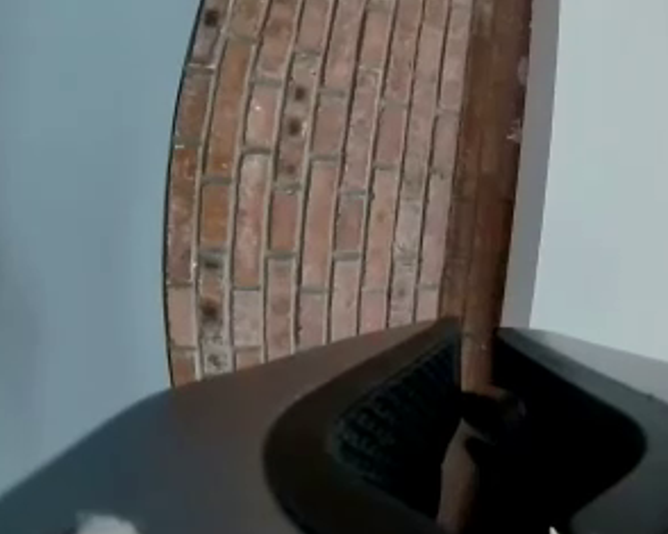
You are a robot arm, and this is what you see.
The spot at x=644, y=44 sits 0.47 metres from the camera.
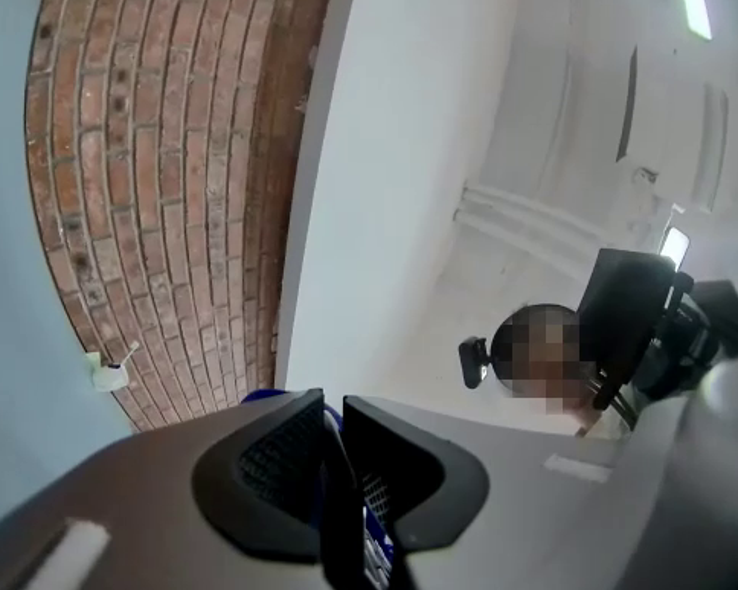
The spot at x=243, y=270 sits 0.68 metres from the camera.
